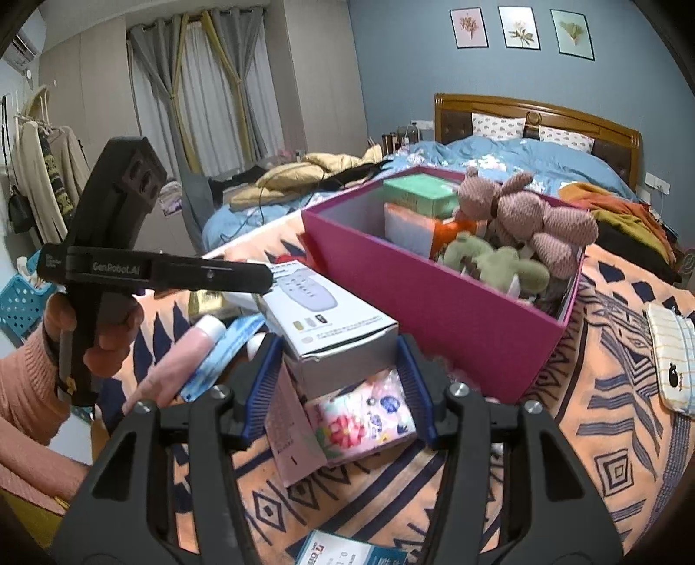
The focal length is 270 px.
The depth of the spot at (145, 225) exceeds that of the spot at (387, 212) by 132.7 centimetres.
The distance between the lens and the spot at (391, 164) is 99.5 centimetres.
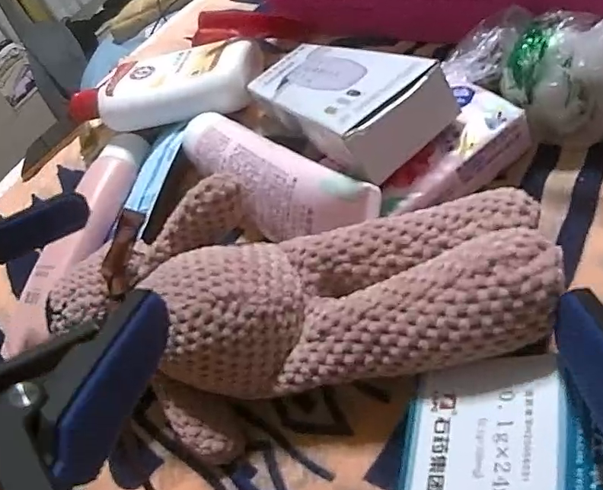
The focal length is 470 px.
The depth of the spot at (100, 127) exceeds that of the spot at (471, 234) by 20.0 centimetres.
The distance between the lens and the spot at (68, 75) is 182.8 centimetres.
